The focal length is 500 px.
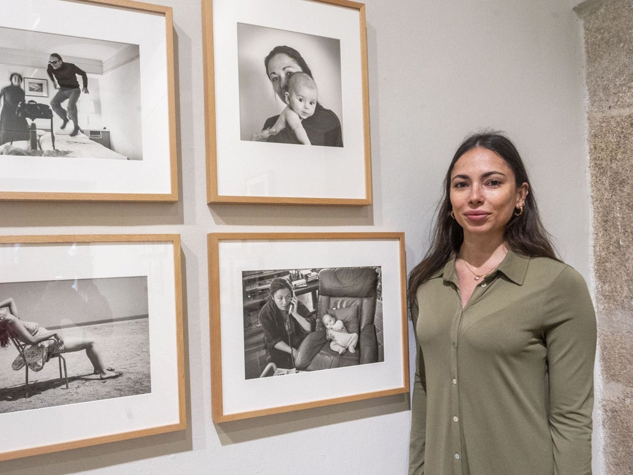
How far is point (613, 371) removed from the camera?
1442 millimetres

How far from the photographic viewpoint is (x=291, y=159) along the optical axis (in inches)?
44.4

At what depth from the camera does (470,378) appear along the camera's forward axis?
1.07m

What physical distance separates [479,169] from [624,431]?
0.94 meters

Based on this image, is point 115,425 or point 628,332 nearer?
point 115,425

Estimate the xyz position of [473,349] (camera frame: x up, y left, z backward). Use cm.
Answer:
(-24, -34, -106)

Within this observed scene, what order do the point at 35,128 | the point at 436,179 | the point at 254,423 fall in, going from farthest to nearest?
1. the point at 436,179
2. the point at 254,423
3. the point at 35,128

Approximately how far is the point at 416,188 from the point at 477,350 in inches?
17.6

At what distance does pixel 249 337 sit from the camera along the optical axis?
42.8 inches

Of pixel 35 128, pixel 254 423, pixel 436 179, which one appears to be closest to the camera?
pixel 35 128

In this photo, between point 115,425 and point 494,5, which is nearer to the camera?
point 115,425

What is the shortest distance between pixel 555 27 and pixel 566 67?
0.40ft

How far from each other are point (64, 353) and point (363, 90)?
0.86 metres

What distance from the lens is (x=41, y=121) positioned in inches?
36.6

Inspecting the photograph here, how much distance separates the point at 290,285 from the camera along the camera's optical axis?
1.13 meters

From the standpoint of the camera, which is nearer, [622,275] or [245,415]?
[245,415]

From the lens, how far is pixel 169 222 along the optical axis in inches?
40.8

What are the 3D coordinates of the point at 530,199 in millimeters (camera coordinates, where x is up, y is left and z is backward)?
(90, -507, -1162)

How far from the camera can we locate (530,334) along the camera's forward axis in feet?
3.37

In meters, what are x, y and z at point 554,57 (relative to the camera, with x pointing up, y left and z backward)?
(0.54, -0.72, -1.48)

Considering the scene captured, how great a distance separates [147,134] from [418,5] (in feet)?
2.58

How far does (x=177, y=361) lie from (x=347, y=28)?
2.81ft

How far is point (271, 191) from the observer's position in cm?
110
